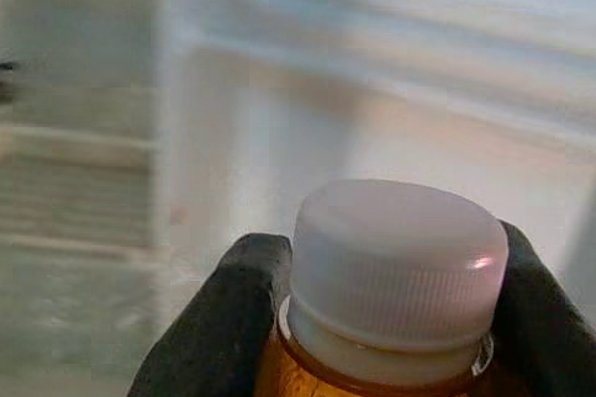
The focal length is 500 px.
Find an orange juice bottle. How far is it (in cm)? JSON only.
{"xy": [386, 315], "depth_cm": 6.1}
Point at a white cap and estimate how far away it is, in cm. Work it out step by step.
Pixel: (400, 263)
Edges: (292, 266), (496, 300)
Size in the image = sqrt((496 - 292)^2 + (300 - 266)^2) = 207 px
Real size ≈ 2.7 cm
Depth = focal length * real size / size in the image = 500 * 2.7 / 207 = 6.5 cm
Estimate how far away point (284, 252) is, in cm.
8.5
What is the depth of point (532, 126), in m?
0.29
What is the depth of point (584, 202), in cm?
30.4
